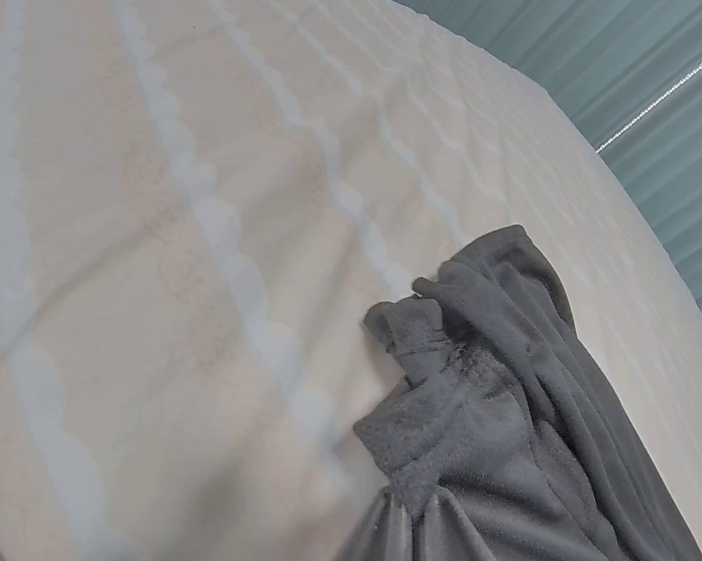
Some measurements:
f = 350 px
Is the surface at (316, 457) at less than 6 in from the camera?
yes

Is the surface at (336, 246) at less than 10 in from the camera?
yes

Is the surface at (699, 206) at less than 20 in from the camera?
no

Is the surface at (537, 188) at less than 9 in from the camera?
no

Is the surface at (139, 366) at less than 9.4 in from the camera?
yes

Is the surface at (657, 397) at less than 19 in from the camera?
yes

